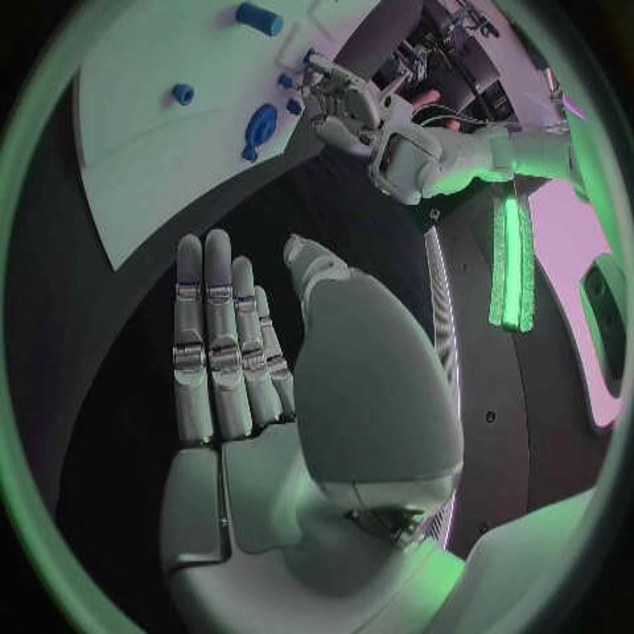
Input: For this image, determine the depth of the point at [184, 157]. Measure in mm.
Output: 133 millimeters
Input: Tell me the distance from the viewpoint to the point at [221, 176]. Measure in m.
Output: 0.223 meters
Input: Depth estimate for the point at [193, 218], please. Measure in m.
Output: 0.239 meters
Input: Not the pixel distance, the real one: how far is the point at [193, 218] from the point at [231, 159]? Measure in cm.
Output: 9.9 centimeters
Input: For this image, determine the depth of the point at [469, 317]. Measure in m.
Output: 1.255 meters
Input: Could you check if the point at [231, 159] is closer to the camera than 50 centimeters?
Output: yes
